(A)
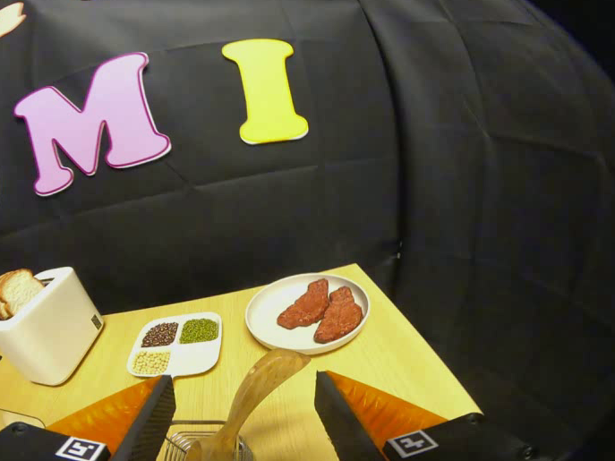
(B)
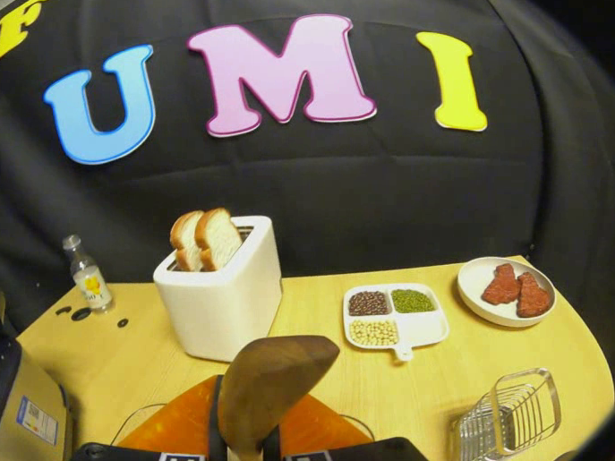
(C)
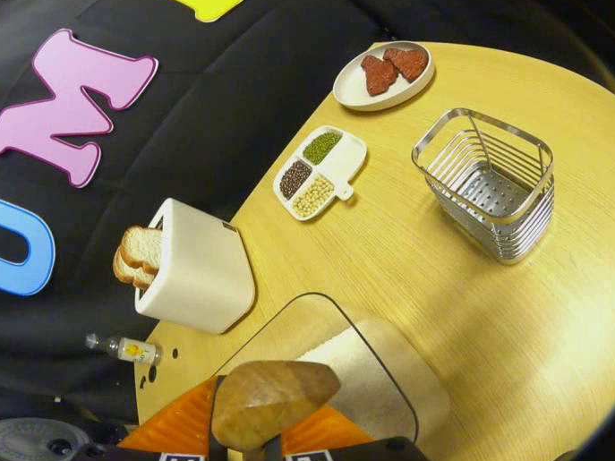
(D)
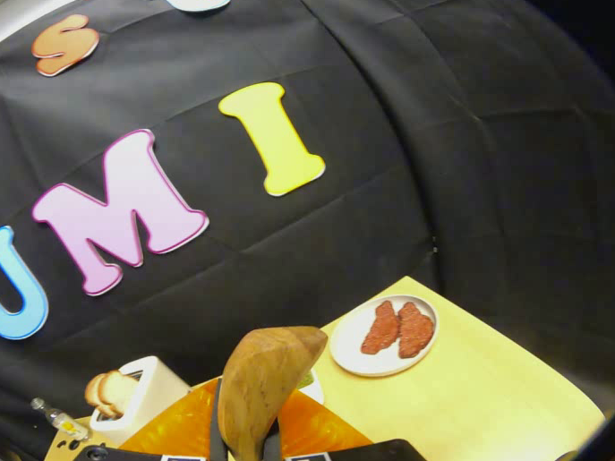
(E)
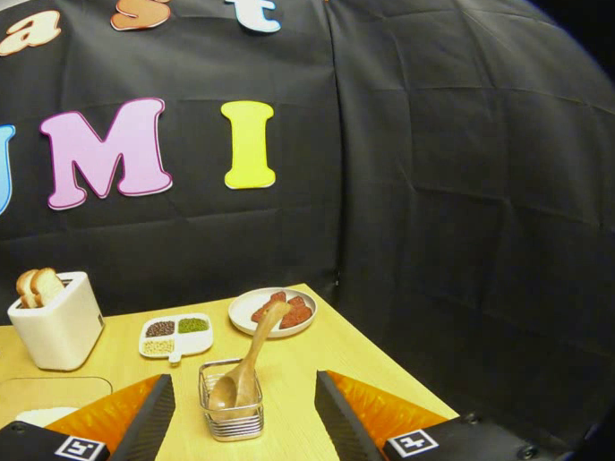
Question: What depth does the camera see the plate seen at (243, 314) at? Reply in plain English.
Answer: Approximately 0.622 meters.

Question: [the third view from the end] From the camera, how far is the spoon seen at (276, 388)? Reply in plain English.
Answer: Looks like 0.082 meters.

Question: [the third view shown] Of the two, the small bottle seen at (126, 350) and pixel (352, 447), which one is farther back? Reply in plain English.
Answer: The small bottle seen at (126, 350) is further.

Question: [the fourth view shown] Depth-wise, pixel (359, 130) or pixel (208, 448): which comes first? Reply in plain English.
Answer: Closer: pixel (208, 448)

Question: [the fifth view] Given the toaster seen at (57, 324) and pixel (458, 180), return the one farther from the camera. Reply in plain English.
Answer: I think pixel (458, 180).

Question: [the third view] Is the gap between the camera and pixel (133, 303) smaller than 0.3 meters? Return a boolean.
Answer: false

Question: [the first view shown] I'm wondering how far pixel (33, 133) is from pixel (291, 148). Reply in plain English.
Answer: My estimate is 0.633 meters.

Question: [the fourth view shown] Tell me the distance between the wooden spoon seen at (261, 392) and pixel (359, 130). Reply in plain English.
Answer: The distance is about 0.787 meters.

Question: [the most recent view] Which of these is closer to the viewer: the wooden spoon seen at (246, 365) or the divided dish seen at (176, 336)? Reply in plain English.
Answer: That would be the wooden spoon.

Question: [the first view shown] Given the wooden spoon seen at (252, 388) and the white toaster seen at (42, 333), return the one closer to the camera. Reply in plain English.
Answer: The wooden spoon is closer to the camera.

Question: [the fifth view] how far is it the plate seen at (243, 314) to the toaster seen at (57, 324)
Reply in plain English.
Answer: Roughly 0.408 meters.

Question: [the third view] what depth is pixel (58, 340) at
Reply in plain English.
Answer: Its depth is about 0.530 meters.

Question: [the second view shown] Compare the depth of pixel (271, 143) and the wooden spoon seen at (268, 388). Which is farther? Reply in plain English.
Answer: Pixel (271, 143) lies farther out.

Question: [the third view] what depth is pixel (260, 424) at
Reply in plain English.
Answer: Roughly 0.074 meters from the viewpoint.

